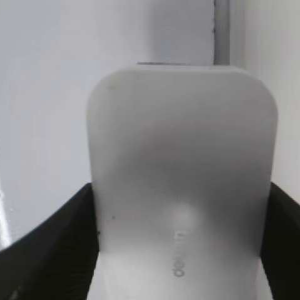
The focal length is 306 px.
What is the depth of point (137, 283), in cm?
12.1
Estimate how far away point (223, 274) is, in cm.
12.0
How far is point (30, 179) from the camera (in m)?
0.300
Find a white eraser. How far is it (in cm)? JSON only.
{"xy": [180, 181], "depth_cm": 10.7}
